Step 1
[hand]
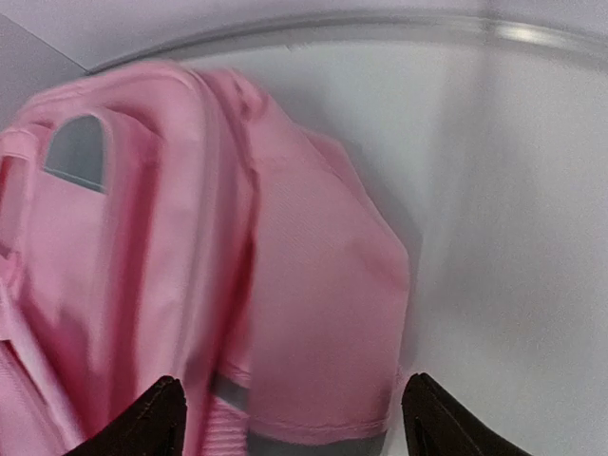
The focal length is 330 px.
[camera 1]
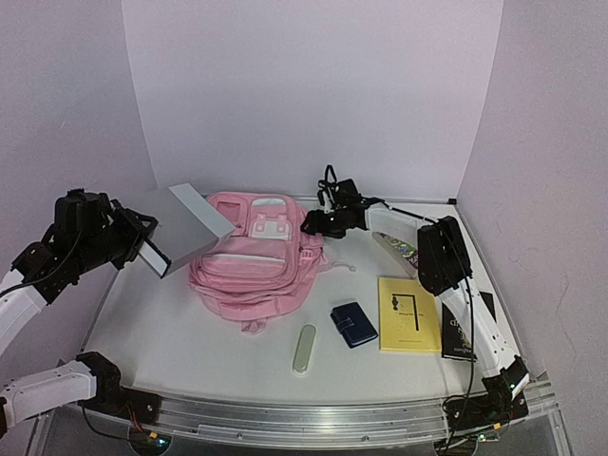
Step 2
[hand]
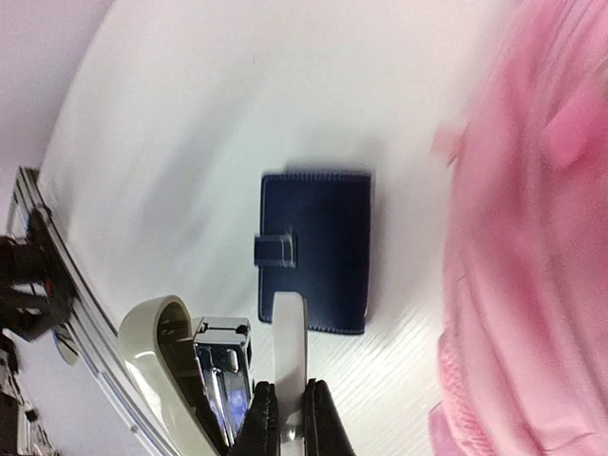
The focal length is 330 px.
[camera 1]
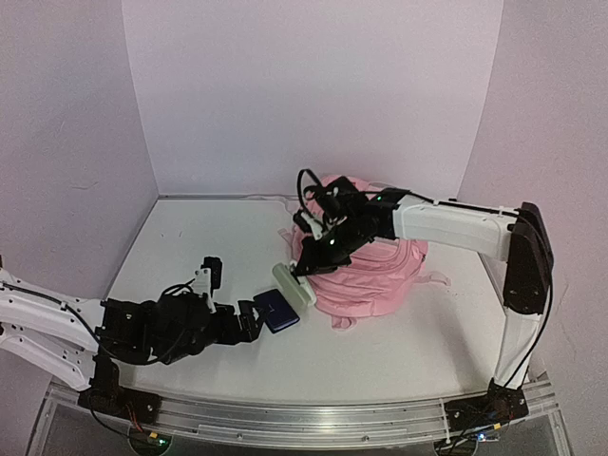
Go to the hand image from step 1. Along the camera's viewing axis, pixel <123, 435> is 62 mm out.
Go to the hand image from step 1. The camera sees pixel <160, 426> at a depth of 79 mm.
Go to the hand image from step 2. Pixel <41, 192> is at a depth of 438 mm.
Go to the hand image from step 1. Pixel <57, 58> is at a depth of 408 mm.
